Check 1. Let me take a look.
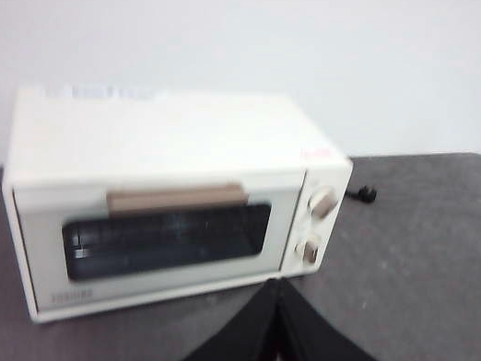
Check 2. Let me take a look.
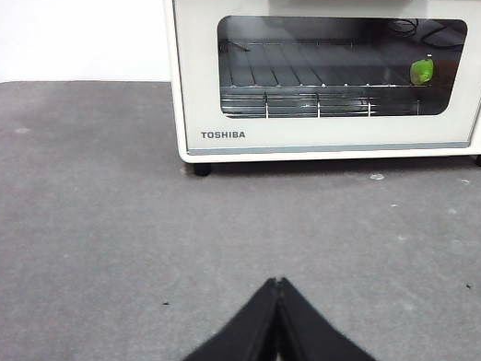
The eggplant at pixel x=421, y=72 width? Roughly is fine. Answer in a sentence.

For the eggplant at pixel x=421, y=72, the width is 22 mm.

